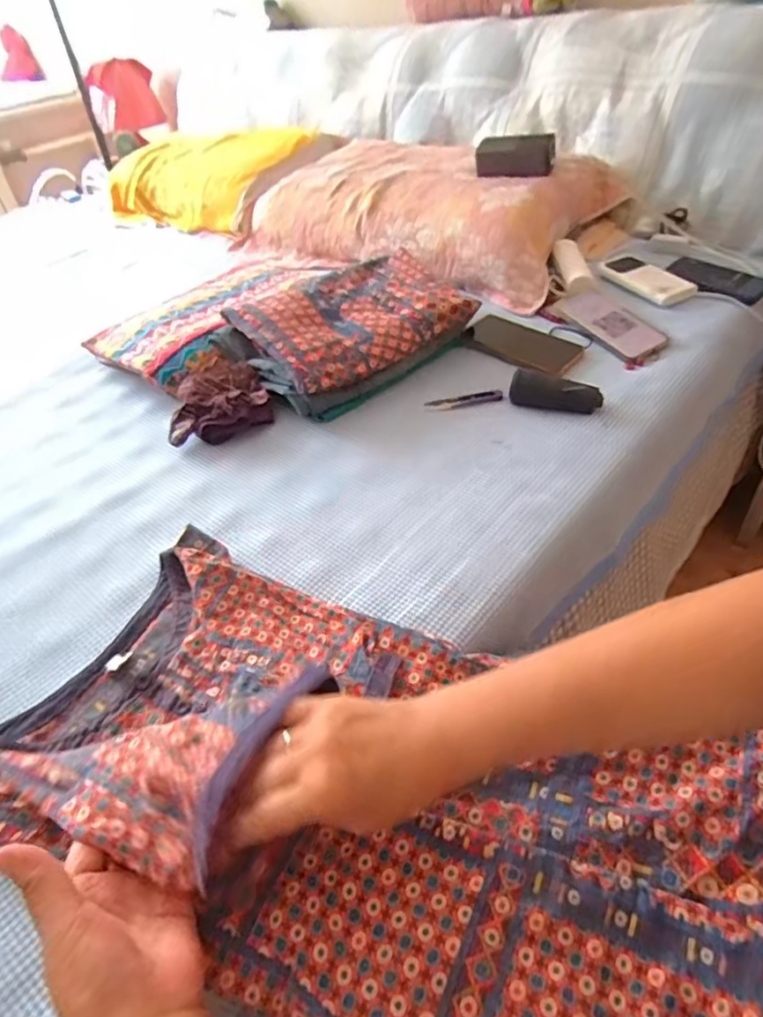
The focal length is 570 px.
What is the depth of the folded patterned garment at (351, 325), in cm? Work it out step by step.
Edge pixels: (224, 315), (477, 303)
Real size ≈ 36.0 cm
Apparent size = √((477 - 224)² + (315 - 303)²) = 253 px
Distance from the camera = focal length · real size / apparent size = 570 · 36.0 / 253 = 81.1 cm
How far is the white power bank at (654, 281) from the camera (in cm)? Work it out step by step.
Edge pixels: (604, 261), (686, 299)
Real size ≈ 14.2 cm
Apparent size = √((686 - 604)² + (299 - 261)²) = 90 px
Distance from the camera = focal length · real size / apparent size = 570 · 14.2 / 90 = 89.9 cm
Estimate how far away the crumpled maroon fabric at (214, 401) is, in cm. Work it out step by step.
Edge pixels: (171, 420), (274, 420)
Real size ≈ 13.8 cm
Apparent size = 274 - 171 = 103 px
Distance from the camera = focal length · real size / apparent size = 570 · 13.8 / 103 = 76.4 cm
